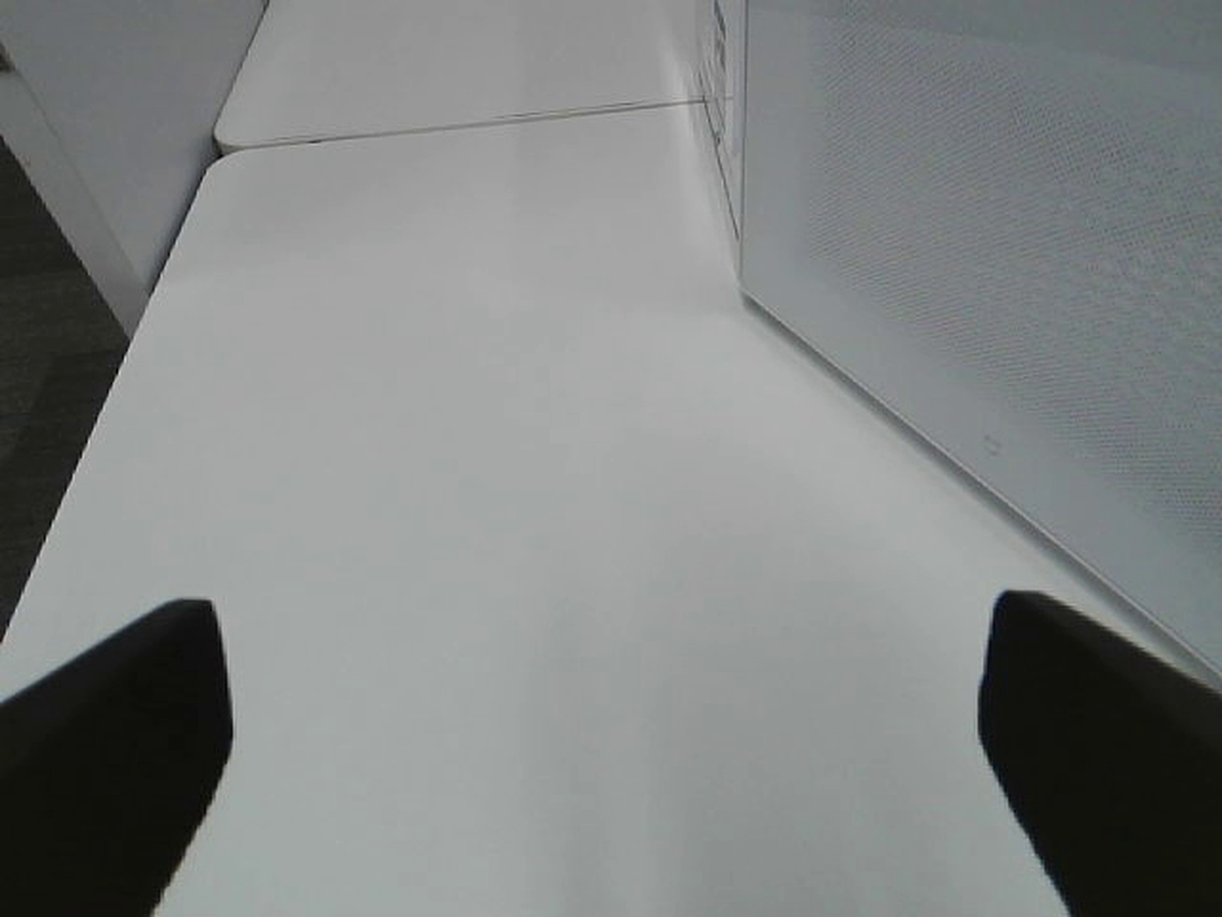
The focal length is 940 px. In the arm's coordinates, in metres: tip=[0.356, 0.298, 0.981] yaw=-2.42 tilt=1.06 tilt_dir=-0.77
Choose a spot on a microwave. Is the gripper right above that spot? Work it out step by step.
Microwave: pixel (974, 190)
Going straight down, the gripper lands: below the image
Gap right in the image ≈ 0.124 m
Gap up in the image ≈ 0.237 m
Image right, in the arm's axes = (cos(yaw), sin(yaw)) = (cos(-2.42), sin(-2.42)) = (-0.751, -0.661)
Image up, in the arm's axes = (-sin(yaw), cos(yaw)) = (0.661, -0.751)
Move = gap right · image right + gap up · image up = 0.124 · (-0.751, -0.661) + 0.237 · (0.661, -0.751) = (0.064, -0.260) m
Target = tip + move = (0.356, 0.298) + (0.064, -0.260) = (0.420, 0.038) m
Length of the move = √(0.064² + (-0.260)²) = 0.268 m
Lined up (within 0.02 m)? 0.268 ≥ 0.02, so no
